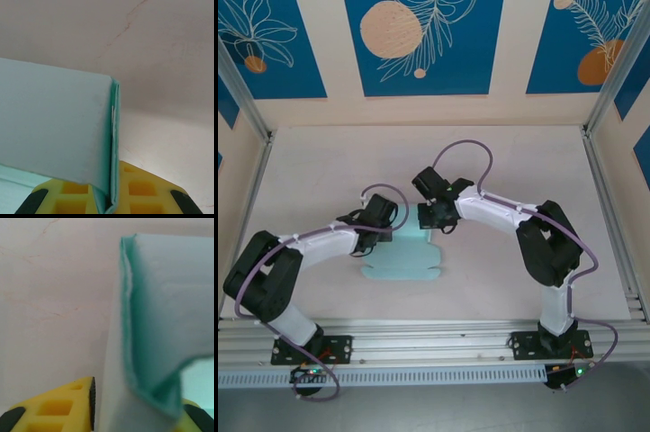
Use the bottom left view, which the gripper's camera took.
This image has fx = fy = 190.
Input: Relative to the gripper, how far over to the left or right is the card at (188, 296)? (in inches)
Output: 2.3 in to the right
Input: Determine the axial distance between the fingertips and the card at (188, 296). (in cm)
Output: Roughly 5.3 cm
